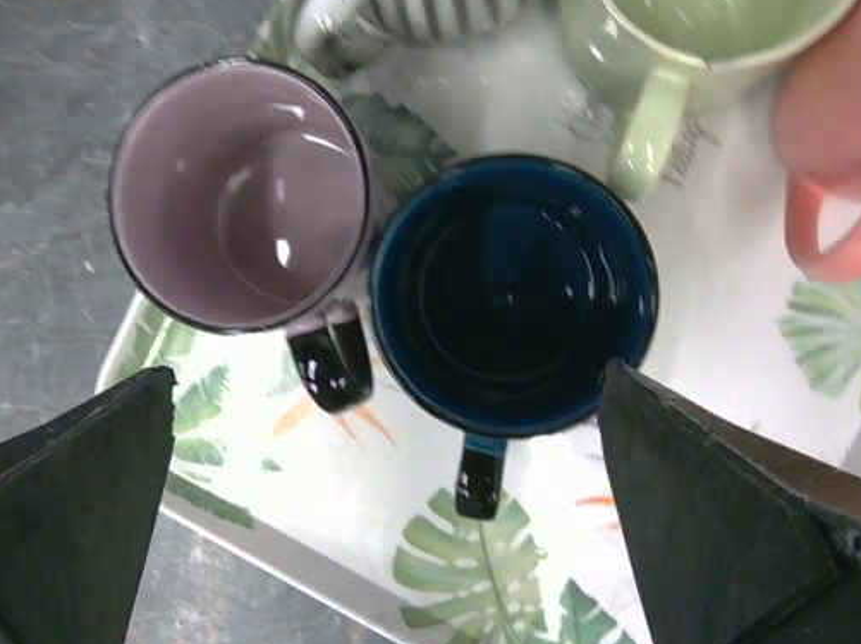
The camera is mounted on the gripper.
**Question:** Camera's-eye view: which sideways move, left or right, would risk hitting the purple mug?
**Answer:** left

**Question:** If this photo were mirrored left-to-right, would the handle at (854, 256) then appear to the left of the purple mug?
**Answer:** yes

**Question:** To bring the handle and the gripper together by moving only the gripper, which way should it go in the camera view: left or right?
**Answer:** right

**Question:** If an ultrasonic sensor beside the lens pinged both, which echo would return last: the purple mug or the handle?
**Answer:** the purple mug

